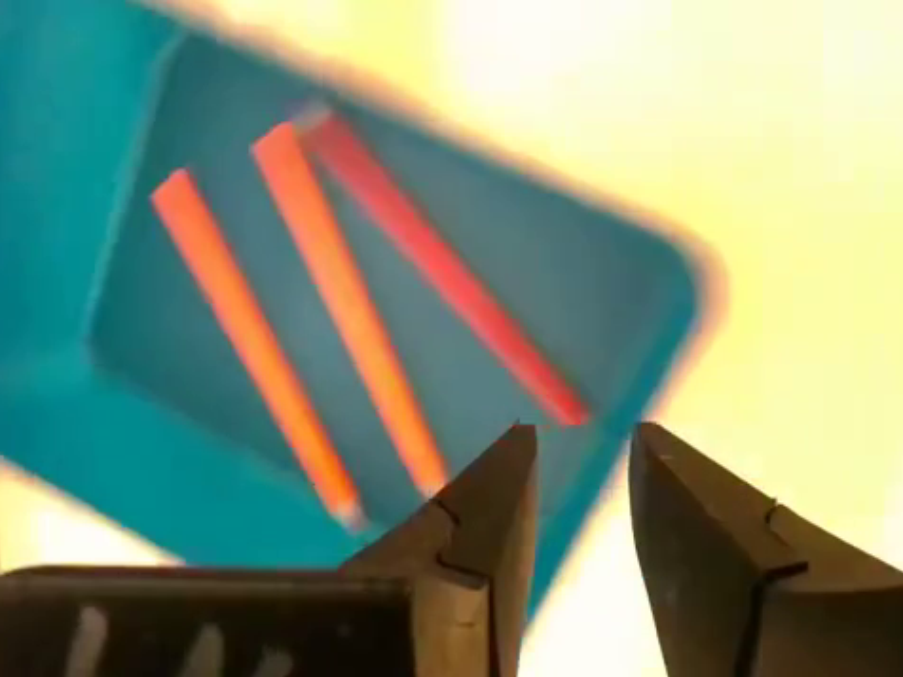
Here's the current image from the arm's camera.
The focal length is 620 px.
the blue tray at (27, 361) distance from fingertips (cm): 28
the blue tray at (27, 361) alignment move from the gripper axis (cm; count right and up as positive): (-23, -4)
